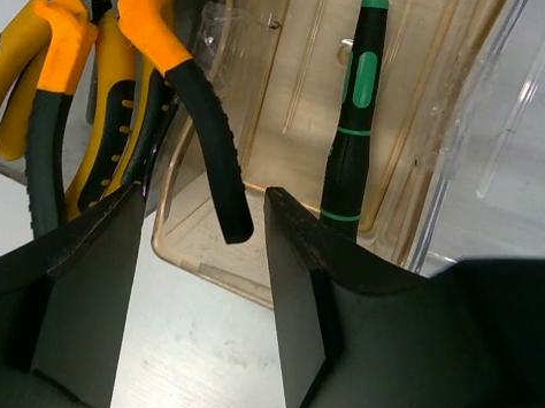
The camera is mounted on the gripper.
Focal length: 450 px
How far must the jaws travel forward to reach the level of the green-black screwdriver located at (358, 114)? Use a full sentence.
Answer: Counting only the direction the gripper points, the green-black screwdriver located at (358, 114) is ahead of the jaw tips by 3.5 centimeters.
How far is the orange-handled pliers located at (85, 33) from my fingertips? Reply in plain English.
Answer: Distance from the fingertips to the orange-handled pliers located at (85, 33): 6.6 centimeters.
What forward distance along the gripper's axis separates the fingertips from the amber bin located at (304, 91)? Use a full sentence.
Answer: Counting only the direction the gripper points, the amber bin located at (304, 91) is ahead of the jaw tips by 5.7 centimeters.
For alignment with the green-black screwdriver located at (358, 114), would you move the gripper left or right? Use a full sentence.
Answer: To line up with the green-black screwdriver located at (358, 114), the gripper must shift right.
